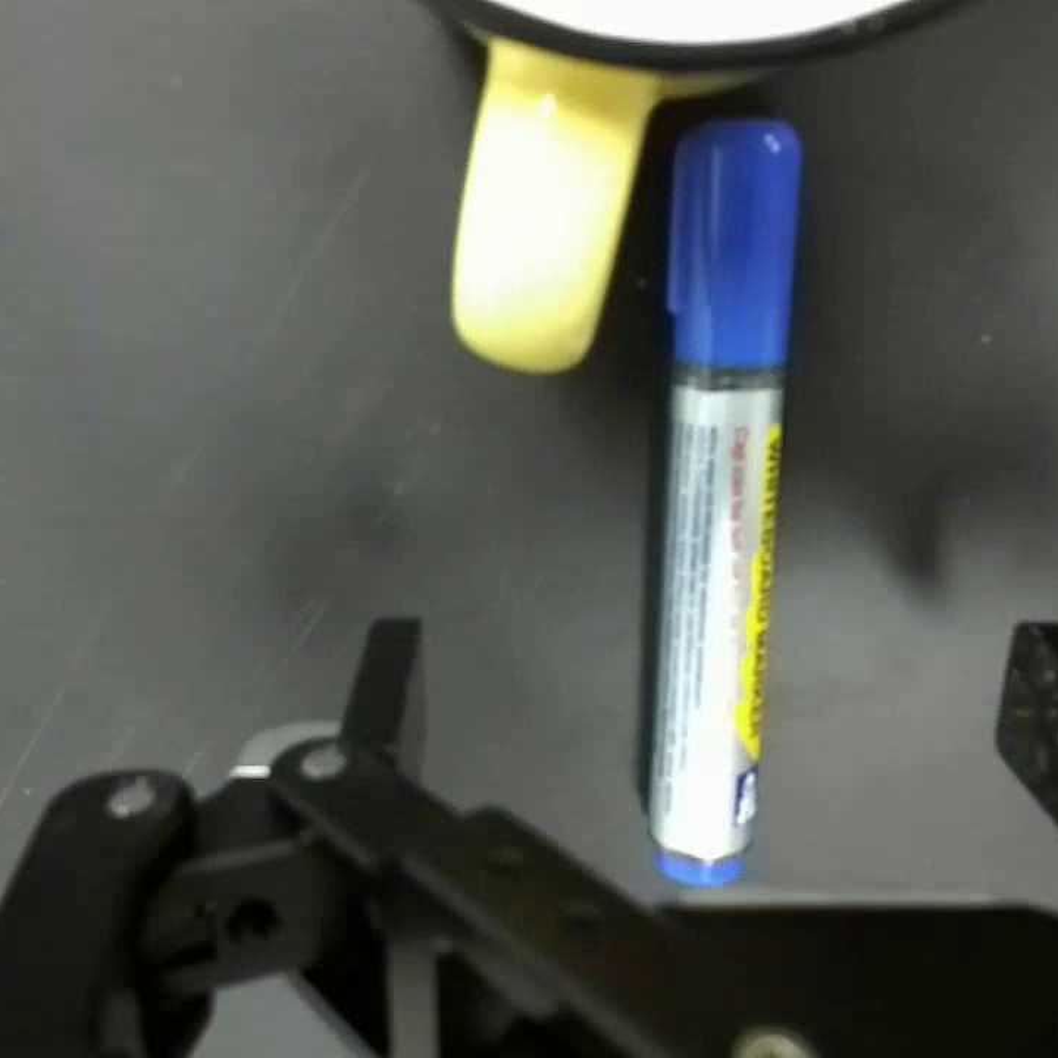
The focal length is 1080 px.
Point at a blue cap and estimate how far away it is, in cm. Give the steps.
Position in the image: (736, 156)
Endpoints: (725, 368), (740, 120)
Size in the image = sqrt((740 - 725)**2 + (368 - 120)**2) = 248 px
True size ~ 3.5 cm
Distance from the camera = focal length * true size / size in the image = 1080 * 3.5 / 248 = 15.2 cm
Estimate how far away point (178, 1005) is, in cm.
11.0
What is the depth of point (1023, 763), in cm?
15.4
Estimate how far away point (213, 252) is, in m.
0.18
